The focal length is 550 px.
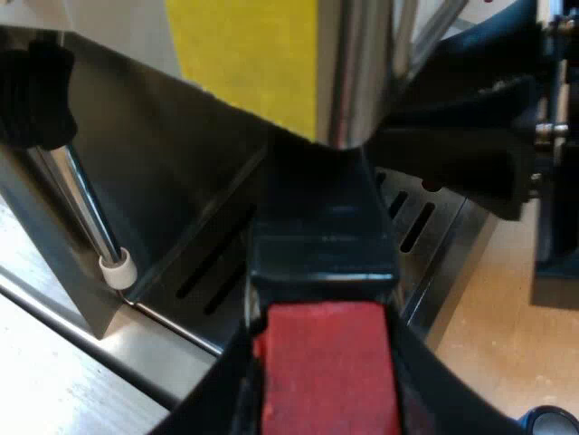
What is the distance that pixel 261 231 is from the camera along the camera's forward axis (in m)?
0.096

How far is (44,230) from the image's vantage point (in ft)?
0.646

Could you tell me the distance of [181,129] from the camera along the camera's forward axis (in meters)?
0.237

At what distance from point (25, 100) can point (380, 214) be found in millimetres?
99

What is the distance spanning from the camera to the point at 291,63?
7.8 centimetres

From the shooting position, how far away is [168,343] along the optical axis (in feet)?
0.812

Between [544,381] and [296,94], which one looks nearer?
[296,94]

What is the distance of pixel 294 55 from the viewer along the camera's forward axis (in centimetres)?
7.7

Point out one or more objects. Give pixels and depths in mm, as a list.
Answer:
- light wooden table [488, 336]: 313 mm
- espresso machine [181, 181]: 256 mm
- drip tray [425, 217]: 296 mm
- steam wand [86, 200]: 195 mm
- black knob [35, 91]: 142 mm
- yellow label [253, 54]: 81 mm

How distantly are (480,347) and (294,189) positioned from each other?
241 millimetres

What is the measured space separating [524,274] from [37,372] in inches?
10.75

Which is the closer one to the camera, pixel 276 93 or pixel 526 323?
pixel 276 93

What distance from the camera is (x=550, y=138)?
0.205 meters

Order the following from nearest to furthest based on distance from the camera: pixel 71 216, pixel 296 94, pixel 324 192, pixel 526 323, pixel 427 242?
pixel 296 94, pixel 324 192, pixel 71 216, pixel 427 242, pixel 526 323

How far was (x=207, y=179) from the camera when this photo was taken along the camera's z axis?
275 millimetres

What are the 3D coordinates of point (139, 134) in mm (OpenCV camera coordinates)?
(-61, -38, 216)

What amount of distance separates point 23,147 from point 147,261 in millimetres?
114

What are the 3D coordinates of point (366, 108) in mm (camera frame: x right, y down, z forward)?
(10, -18, 81)
